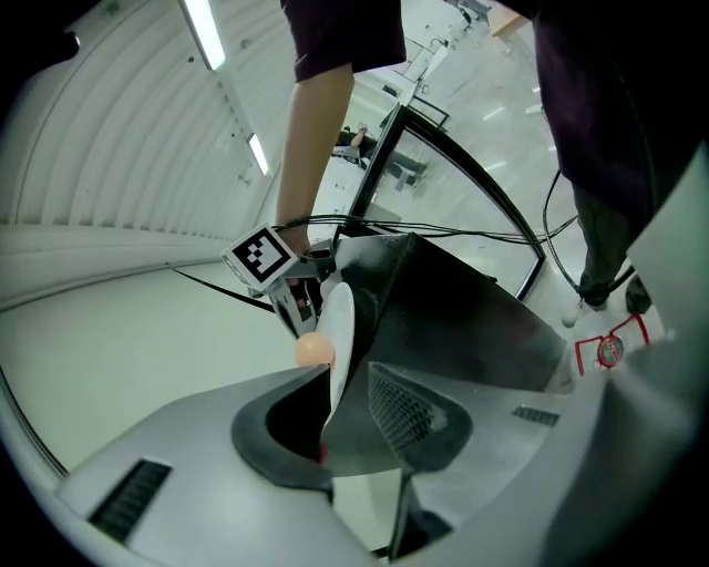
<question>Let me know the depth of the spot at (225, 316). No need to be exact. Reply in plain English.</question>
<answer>Looking through the camera, the spot at (225, 316) is about 1.08 m away.</answer>
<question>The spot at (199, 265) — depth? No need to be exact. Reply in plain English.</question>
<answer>From where the picture was taken, the spot at (199, 265) is about 1.84 m away.</answer>
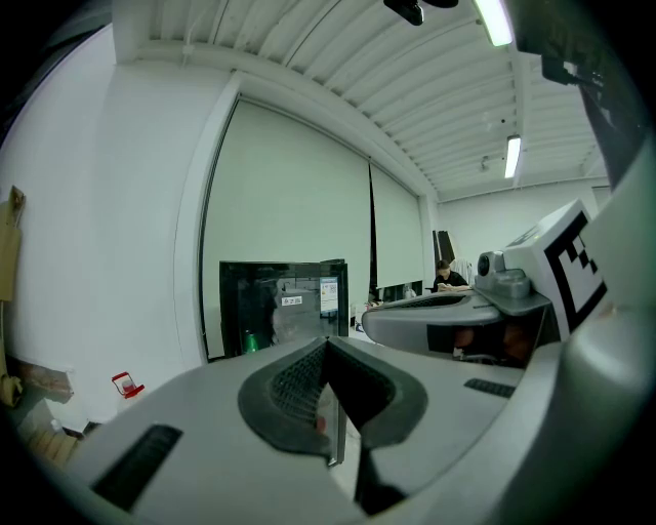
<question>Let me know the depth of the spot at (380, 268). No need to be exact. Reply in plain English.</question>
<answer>Looking through the camera, the spot at (380, 268) is about 2.01 m away.</answer>
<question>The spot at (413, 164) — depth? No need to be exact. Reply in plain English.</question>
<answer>From where the picture was taken, the spot at (413, 164) is about 2.42 m away.</answer>
